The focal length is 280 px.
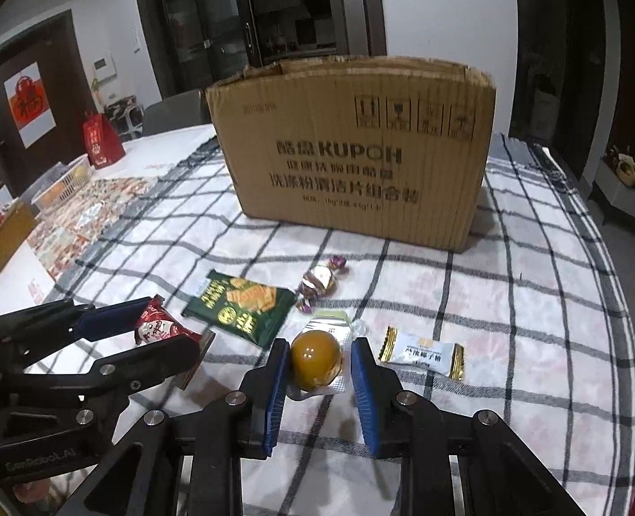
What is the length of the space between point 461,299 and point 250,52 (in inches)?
65.79

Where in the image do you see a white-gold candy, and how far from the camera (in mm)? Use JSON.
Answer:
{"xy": [424, 353], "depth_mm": 161}

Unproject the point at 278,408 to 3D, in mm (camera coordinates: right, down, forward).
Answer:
(-13, 50, 83)

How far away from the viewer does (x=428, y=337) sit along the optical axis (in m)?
0.178

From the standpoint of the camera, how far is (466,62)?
845 millimetres

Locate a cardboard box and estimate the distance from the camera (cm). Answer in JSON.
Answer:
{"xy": [357, 155], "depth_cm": 19.8}

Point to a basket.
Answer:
[67, 182]

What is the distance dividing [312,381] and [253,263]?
0.161 m

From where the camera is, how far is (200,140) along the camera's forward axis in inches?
23.14

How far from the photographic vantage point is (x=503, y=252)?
22.2cm

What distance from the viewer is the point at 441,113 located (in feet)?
0.488

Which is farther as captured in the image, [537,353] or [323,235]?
[323,235]

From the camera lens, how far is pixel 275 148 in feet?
0.725

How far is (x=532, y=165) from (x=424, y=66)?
10.84 inches

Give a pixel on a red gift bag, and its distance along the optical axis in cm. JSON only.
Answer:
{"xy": [100, 139], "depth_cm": 62.3}

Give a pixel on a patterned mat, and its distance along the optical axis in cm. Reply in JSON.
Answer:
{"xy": [91, 218], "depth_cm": 41.9}

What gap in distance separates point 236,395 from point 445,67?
330 mm

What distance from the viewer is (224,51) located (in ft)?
4.240

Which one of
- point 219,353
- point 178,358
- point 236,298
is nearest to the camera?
point 178,358

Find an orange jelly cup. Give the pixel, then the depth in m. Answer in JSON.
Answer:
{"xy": [316, 359], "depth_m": 0.113}

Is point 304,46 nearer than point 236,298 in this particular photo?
No

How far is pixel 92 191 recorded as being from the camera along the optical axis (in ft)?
1.791

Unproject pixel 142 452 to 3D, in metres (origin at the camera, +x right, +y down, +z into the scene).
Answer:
(-0.046, 0.050, 0.048)
